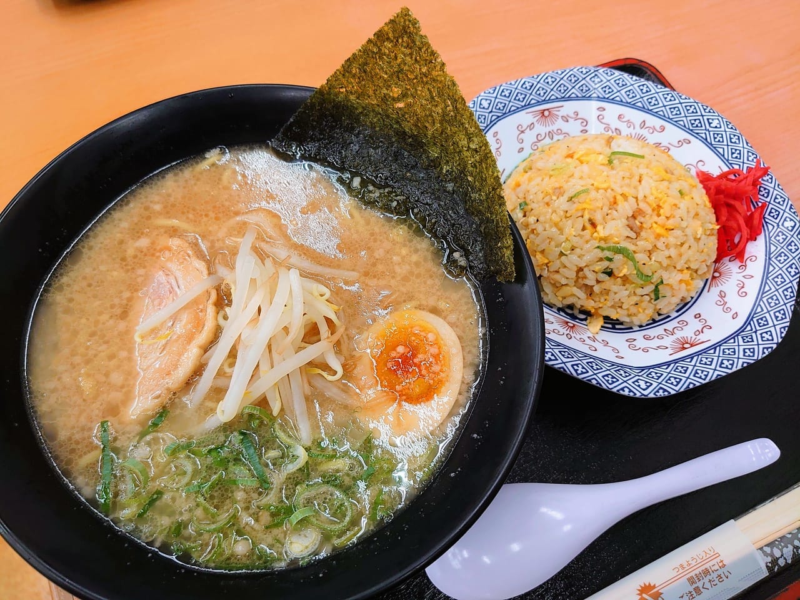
Input: Planning a pinch grasp: is the ramen broth near [262, 442] narrower than the 120 millimeters finger gap? True or false?
Output: False.
Input: distance camera the soft-boiled egg half near [408, 373]
Output: Approximately 261 millimeters.
Input: The chashu pork slice near [177, 330] width?
Output: Approximately 28 millimeters.
Input: If I'm looking through this camera, how far away is the chashu pork slice near [177, 330]?
Output: Approximately 263 millimeters.
